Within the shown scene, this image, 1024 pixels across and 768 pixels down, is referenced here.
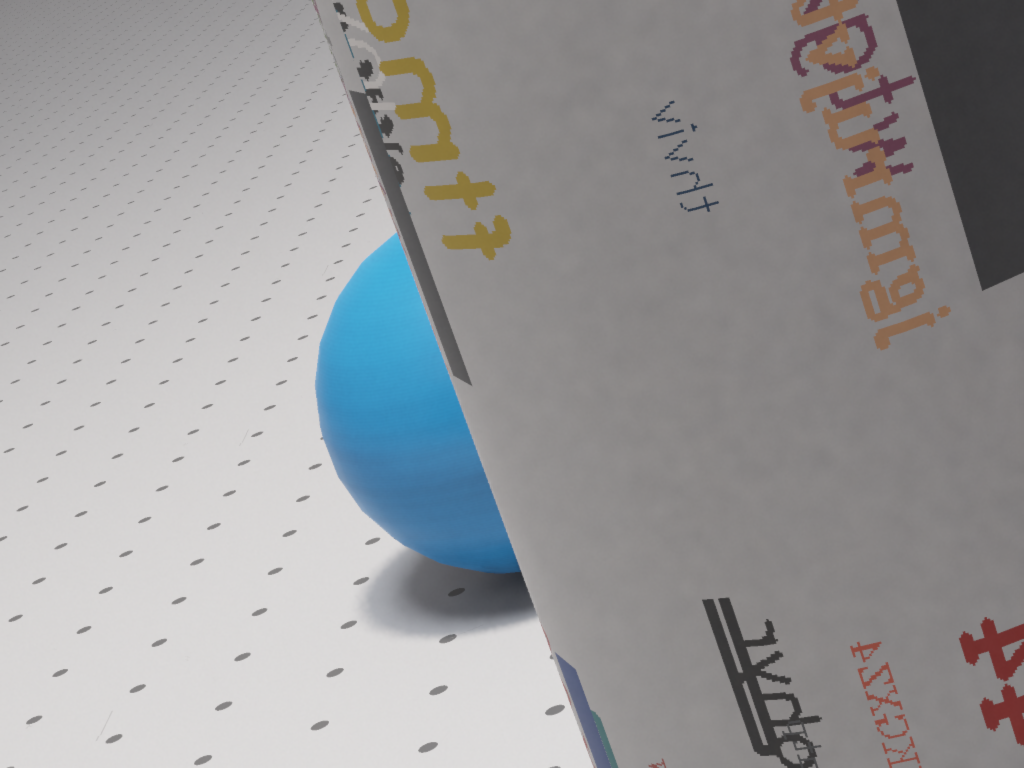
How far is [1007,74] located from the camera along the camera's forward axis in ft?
0.623

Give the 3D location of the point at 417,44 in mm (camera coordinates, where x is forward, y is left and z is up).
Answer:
(198, 8, 29)

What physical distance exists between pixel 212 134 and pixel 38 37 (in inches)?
40.08

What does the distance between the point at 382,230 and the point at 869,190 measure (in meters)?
0.580

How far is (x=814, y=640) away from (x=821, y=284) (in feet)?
0.105

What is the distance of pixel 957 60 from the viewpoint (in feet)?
0.617

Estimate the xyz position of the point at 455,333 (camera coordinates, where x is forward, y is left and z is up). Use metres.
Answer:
(0.215, 0.005, 0.005)

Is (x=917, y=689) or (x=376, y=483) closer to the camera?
(x=917, y=689)

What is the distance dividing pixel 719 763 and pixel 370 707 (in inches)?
7.35

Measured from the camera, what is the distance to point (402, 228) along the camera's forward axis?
8.55 inches

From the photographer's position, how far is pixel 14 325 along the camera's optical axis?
82.5 cm

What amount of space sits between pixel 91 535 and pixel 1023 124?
38.5cm

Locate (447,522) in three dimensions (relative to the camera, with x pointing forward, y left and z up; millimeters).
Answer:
(400, 11, -24)

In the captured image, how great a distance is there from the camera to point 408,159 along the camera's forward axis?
0.680 ft

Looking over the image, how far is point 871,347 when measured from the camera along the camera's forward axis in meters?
0.192

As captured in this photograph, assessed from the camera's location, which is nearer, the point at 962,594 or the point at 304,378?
the point at 962,594

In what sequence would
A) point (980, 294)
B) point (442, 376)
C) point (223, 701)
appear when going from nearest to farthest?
point (980, 294) < point (442, 376) < point (223, 701)

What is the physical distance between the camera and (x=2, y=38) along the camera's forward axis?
2.218 metres

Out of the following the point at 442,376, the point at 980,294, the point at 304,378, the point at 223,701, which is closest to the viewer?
the point at 980,294

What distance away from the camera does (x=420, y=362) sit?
1.288ft

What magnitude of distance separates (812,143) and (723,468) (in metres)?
0.029

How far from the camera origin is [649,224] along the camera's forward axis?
0.631 feet

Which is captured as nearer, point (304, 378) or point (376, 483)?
point (376, 483)
